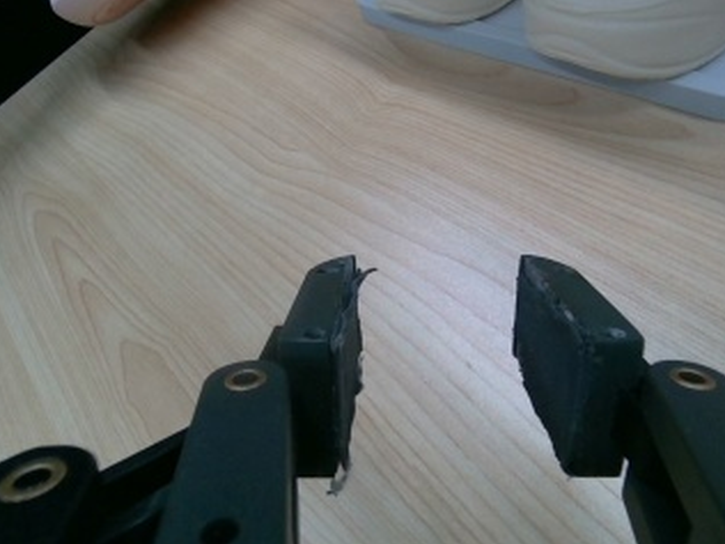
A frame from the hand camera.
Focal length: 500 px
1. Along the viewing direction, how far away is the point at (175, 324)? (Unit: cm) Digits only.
24.1
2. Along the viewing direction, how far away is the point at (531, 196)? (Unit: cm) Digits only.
20.3
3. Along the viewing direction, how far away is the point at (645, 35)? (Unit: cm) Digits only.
17.4
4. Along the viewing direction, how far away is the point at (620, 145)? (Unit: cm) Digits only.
19.9
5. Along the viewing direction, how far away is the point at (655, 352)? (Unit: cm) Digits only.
15.6
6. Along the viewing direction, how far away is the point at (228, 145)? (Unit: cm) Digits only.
29.6
